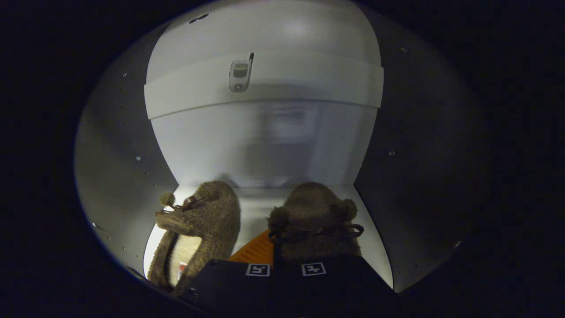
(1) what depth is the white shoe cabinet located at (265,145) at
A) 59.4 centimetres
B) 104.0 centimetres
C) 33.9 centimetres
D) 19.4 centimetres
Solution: D) 19.4 centimetres
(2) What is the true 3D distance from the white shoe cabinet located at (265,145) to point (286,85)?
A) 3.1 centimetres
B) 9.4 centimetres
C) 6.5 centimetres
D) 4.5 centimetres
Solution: B) 9.4 centimetres
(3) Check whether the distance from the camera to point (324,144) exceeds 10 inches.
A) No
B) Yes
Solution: A) No
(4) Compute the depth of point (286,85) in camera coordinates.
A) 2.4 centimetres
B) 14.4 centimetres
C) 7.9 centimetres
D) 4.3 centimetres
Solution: B) 14.4 centimetres
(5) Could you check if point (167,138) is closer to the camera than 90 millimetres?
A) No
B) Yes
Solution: A) No
